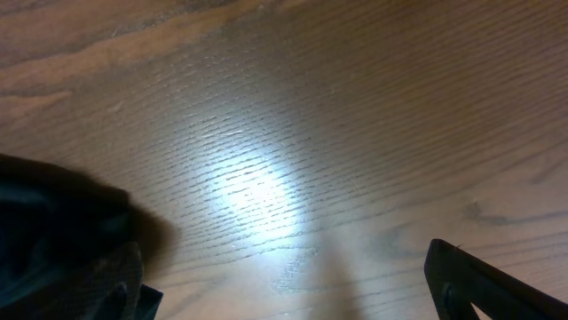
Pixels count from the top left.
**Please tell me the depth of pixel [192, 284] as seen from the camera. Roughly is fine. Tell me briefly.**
25 cm, roughly.

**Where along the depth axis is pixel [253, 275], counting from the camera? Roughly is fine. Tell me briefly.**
Depth: 25 cm.

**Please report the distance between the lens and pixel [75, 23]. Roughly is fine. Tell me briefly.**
16 cm or so.

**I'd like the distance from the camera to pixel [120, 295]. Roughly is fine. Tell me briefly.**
About 8 cm from the camera.

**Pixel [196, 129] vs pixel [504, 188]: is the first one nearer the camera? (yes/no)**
yes

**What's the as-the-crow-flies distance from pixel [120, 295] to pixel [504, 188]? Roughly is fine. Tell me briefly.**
Just about 26 cm.

